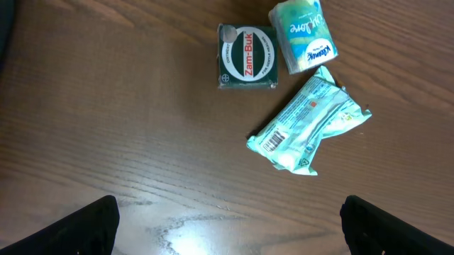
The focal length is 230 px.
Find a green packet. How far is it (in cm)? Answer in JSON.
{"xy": [322, 113], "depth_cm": 24.1}
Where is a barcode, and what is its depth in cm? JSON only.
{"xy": [277, 139], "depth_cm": 24.4}
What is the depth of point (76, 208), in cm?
24.3
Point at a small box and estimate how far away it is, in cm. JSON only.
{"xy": [248, 42], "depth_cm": 23.8}
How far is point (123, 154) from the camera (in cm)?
24.8
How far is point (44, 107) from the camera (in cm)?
23.5
